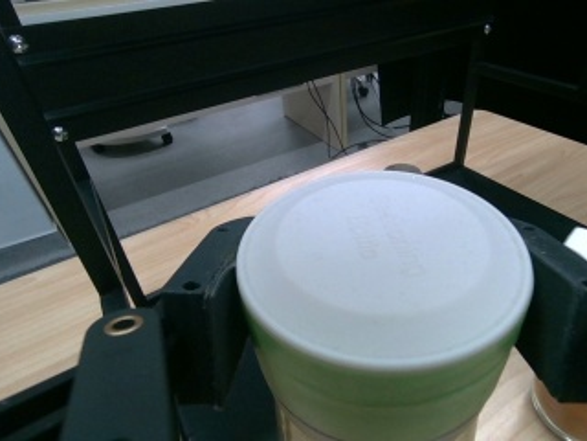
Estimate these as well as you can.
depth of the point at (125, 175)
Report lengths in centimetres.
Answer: About 208.7 centimeters.
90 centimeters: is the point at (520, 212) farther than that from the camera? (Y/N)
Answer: N
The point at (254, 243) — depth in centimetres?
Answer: About 7.6 centimeters.
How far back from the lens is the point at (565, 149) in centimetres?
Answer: It's roughly 53.3 centimeters from the lens.
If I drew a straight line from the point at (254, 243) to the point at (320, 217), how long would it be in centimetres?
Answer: Just about 1.4 centimeters.
